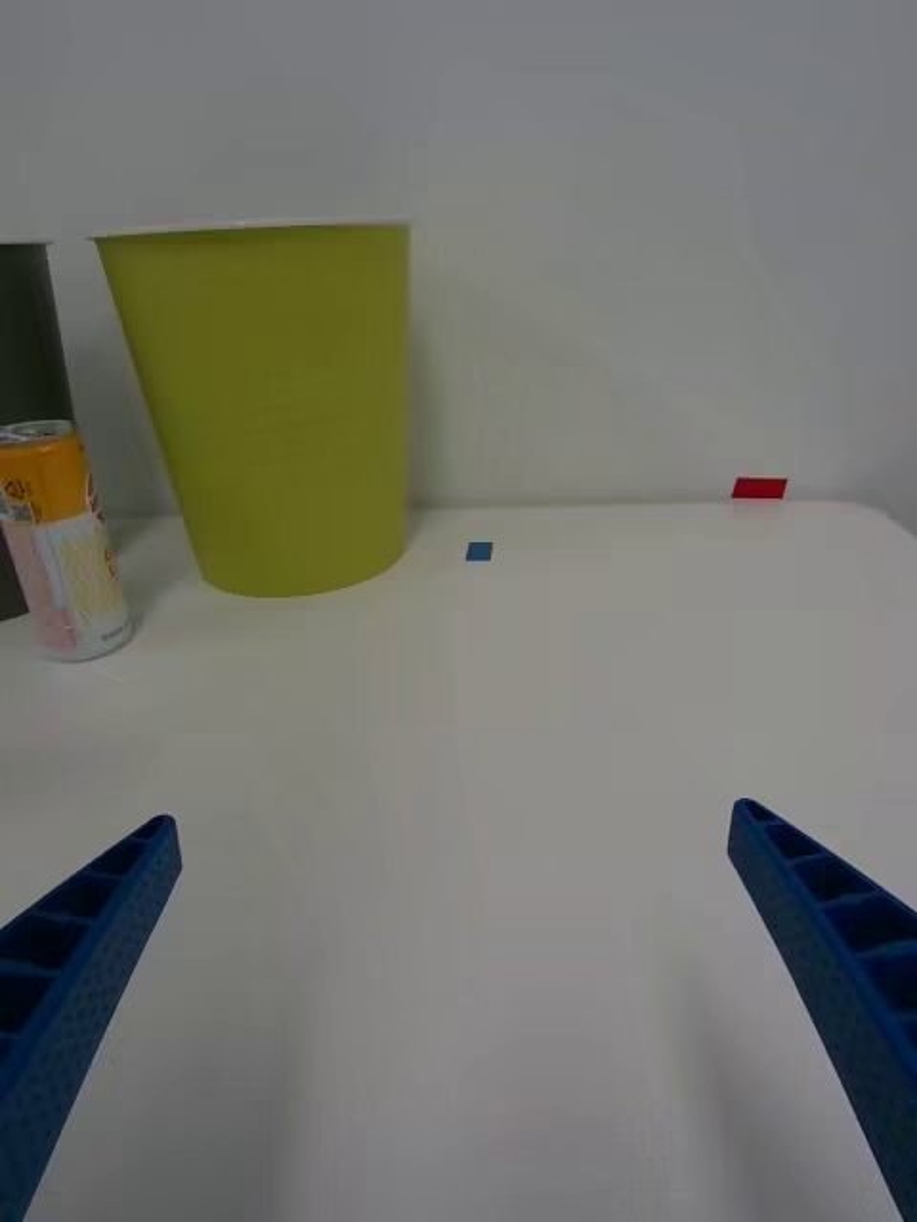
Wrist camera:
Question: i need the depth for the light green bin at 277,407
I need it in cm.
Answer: Around 44.6 cm

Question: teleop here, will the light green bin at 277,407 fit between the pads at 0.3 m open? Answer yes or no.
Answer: Yes

